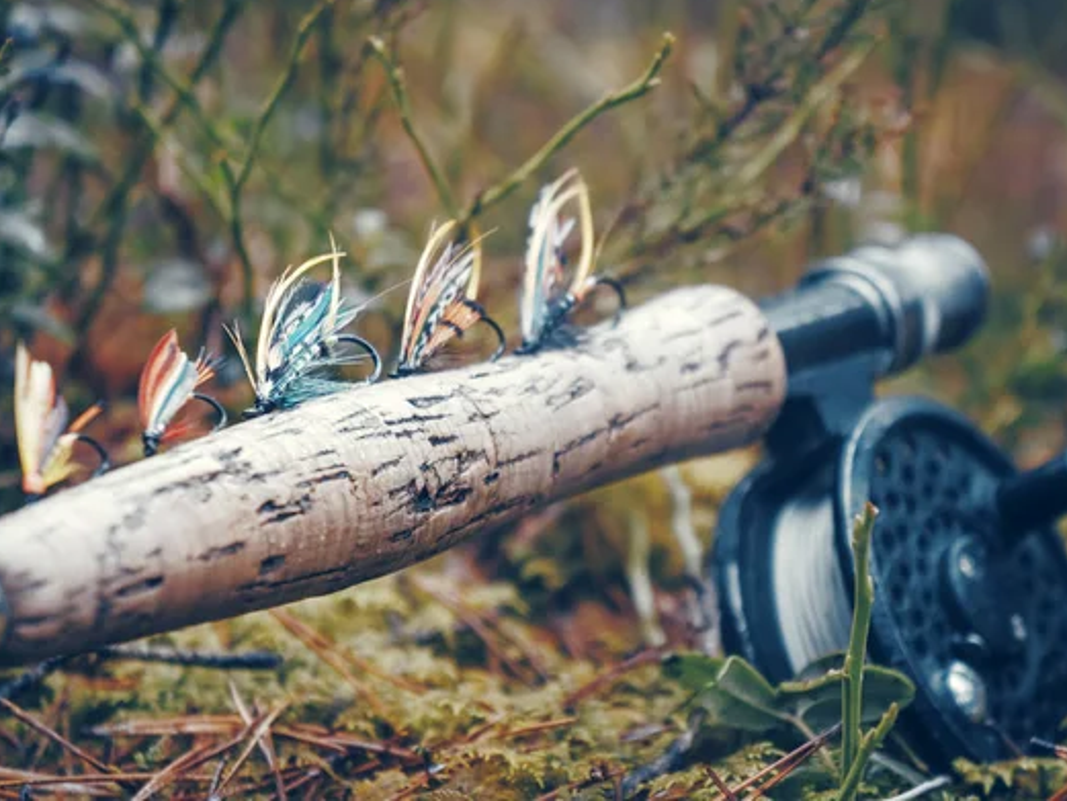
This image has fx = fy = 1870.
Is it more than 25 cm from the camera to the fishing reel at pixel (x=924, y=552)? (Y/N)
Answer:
Y
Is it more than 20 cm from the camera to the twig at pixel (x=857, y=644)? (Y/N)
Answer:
Y
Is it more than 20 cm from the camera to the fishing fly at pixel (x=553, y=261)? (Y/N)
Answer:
Y
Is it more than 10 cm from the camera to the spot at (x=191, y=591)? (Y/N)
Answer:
Y
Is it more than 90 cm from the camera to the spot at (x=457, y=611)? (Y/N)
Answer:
N
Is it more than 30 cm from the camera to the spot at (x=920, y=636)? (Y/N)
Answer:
Y
